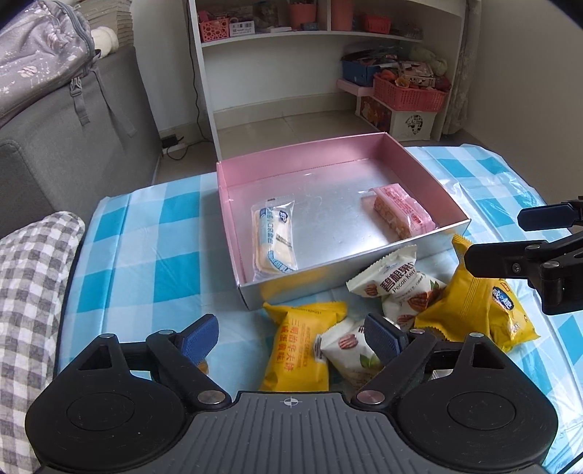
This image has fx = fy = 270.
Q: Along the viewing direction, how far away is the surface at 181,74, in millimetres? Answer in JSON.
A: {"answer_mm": 864}
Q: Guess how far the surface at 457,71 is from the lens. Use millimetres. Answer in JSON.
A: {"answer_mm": 780}
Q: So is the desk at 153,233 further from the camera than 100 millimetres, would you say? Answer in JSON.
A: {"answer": true}
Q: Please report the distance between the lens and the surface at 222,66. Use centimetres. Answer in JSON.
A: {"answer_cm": 93.3}
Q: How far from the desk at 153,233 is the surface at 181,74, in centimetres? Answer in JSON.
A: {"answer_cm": 92.7}
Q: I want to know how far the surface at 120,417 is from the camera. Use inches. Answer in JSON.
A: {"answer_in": 1.7}
